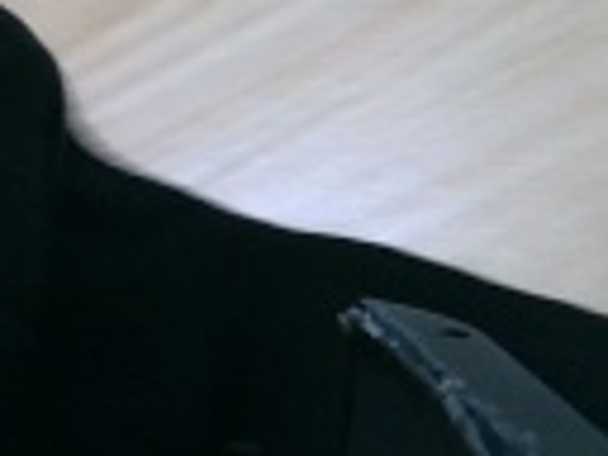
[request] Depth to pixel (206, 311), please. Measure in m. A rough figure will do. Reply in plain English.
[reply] The z-distance from the camera to pixel (206, 311) is 0.16 m.
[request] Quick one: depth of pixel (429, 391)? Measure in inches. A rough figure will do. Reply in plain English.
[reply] Pixel (429, 391) lies at roughly 3 in from the camera.
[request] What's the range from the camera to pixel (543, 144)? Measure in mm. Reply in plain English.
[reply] In this image, the depth of pixel (543, 144) is roughly 199 mm.
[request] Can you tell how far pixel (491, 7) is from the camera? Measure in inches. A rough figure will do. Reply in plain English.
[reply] The z-distance from the camera to pixel (491, 7) is 9 in.
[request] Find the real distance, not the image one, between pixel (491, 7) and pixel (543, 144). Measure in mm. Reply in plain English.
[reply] Taking depth into account, pixel (491, 7) and pixel (543, 144) are 34 mm apart.
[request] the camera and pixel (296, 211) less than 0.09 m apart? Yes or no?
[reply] No
